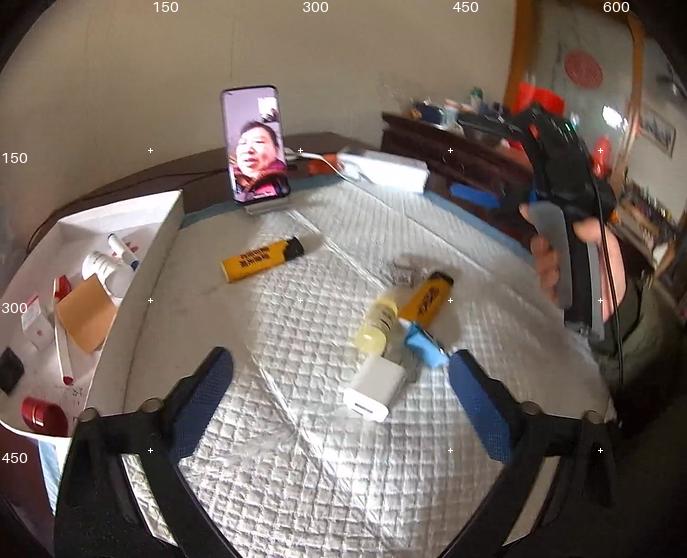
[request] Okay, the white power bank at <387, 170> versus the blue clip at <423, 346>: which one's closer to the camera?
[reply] The blue clip
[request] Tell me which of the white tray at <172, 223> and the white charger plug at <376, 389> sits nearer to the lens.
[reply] The white charger plug
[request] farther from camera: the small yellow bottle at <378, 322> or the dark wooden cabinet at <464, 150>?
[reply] The dark wooden cabinet
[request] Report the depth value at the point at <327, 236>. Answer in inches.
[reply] 11.1in
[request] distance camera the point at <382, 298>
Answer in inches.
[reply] 7.8in
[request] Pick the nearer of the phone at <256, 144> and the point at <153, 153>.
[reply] The phone at <256, 144>
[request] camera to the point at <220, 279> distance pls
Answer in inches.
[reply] 8.7in
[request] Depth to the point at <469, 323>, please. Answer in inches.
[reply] 8.0in
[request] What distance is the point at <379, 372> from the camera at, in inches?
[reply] 5.5in
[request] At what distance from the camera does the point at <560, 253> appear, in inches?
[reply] 6.3in
